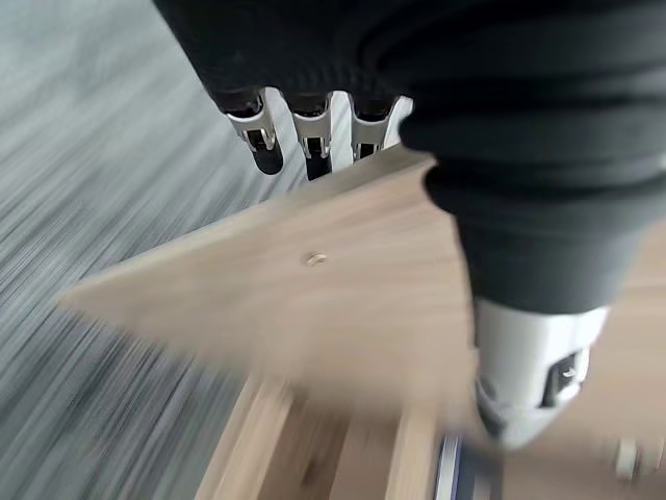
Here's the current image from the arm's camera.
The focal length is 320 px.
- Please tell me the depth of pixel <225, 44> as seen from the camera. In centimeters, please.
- 7.1 centimeters
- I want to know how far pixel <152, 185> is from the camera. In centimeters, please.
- 64.8 centimeters
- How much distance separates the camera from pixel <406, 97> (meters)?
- 0.063 meters
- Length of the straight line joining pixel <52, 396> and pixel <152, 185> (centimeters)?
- 39.7 centimeters
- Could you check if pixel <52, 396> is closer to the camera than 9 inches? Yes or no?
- No
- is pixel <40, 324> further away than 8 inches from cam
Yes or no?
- Yes
